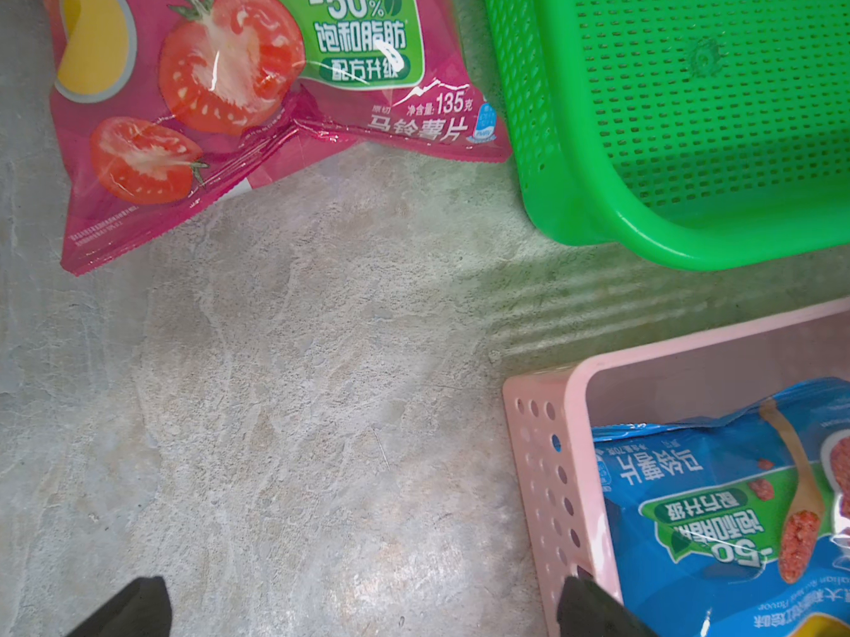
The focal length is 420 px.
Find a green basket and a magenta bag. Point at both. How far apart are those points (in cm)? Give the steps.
Green basket: at (746, 107), depth ≈ 29.8 cm
Magenta bag: at (232, 70), depth ≈ 15.3 cm
Difference across the image ≈ 32.3 cm
Depth difference = 29.8 - 15.3 = 14.5 cm
Distance = sqrt(difference across the image^2 + depth difference^2) = sqrt(32.3^2 + 14.5^2) = 35.4 cm
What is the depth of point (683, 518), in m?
0.20
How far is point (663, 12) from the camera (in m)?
0.29
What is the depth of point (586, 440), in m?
0.18
